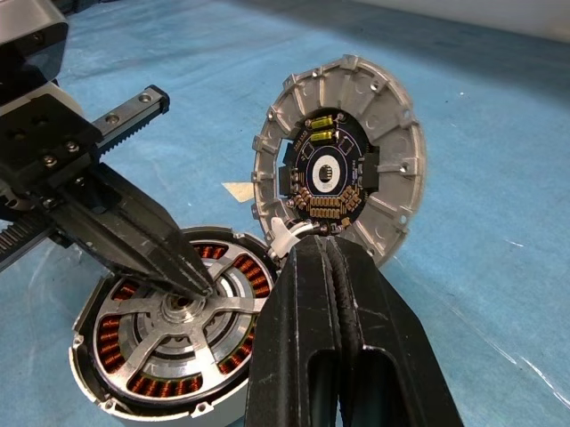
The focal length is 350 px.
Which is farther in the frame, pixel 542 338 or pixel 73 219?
pixel 542 338

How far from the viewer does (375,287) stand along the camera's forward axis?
0.239 feet

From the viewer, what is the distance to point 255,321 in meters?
0.151

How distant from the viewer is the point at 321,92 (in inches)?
5.54

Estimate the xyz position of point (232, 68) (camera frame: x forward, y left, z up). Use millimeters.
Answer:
(424, 62, 181)

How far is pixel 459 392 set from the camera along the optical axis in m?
0.151

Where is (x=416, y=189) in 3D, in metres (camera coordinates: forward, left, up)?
(0.112, -0.043, 0.009)

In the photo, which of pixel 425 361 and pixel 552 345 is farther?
pixel 552 345

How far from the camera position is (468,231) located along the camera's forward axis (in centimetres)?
21.1

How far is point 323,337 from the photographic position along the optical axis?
0.061 m

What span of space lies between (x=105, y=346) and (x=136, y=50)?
49.2 cm

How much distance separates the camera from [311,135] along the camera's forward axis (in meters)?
0.153

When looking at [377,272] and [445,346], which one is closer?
[377,272]

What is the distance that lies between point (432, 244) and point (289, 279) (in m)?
0.157

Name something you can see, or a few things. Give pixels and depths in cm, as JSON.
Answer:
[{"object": "motor housing", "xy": [107, 399], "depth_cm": 12.6}, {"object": "spoked rotor", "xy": [178, 325], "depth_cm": 14.5}, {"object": "lid", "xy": [338, 168], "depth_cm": 14.1}]

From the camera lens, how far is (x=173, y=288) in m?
0.140

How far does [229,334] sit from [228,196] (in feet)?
0.420

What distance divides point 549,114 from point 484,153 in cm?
9.0
